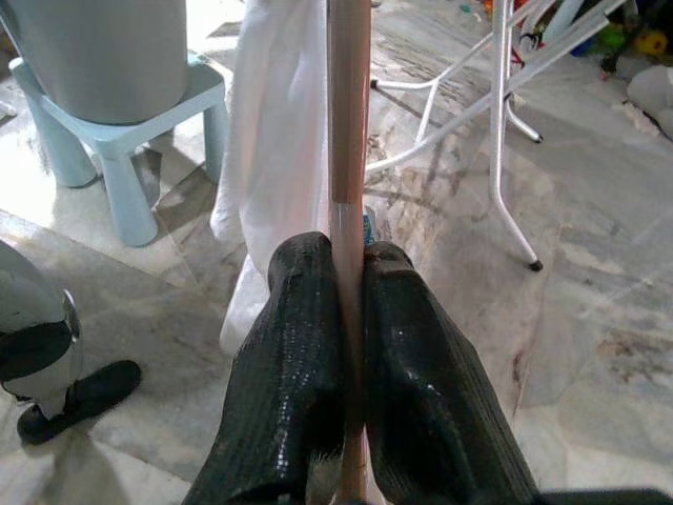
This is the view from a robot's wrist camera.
Depth reading at the pink rod at (347, 126)? Tell me briefly. Answer: 7.3 centimeters from the camera.
the depth at the surface at (178, 199)? Tell me briefly. Answer: Its depth is about 103.7 centimeters.
Need to know if the surface at (135, 190) is further from the camera than the surface at (159, 167). Return a boolean. Answer: false
For the surface at (597, 282) and the surface at (563, 464), whose distance to the camera is larger? Tell me briefly. Answer: The farther one is the surface at (597, 282).
How far is the surface at (549, 407) from me, looking through this camera? Tell me briefly. Answer: About 89.6 centimeters.
How far is the surface at (625, 241) from me, looking through this camera? Tell me briefly. Answer: It's 122.7 centimeters away.
